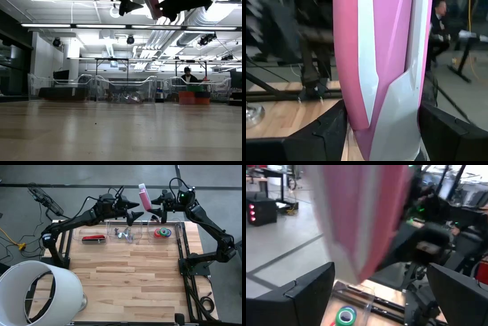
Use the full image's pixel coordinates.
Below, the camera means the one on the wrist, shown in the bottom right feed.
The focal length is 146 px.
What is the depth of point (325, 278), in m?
0.087
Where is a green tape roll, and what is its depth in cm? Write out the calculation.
Pixel: (345, 316)
Edge pixels: (335, 317), (356, 317)
Apparent size = 356 - 335 = 21 px
Real size ≈ 6.5 cm
Depth = focal length · real size / apparent size = 146 · 6.5 / 21 = 45.2 cm
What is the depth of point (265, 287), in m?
1.566
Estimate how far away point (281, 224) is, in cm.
303.0
